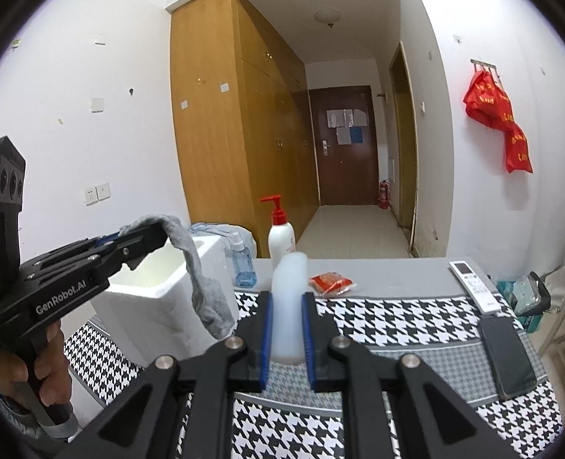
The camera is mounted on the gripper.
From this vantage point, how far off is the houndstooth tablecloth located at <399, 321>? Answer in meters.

0.330 m.

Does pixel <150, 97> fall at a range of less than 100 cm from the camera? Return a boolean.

False

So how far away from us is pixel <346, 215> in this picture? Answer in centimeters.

334.2 cm.

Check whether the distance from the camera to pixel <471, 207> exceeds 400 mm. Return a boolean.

True

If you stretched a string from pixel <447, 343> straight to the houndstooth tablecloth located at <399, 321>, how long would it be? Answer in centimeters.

9.7 cm.

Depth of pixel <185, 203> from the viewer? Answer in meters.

1.712 m.

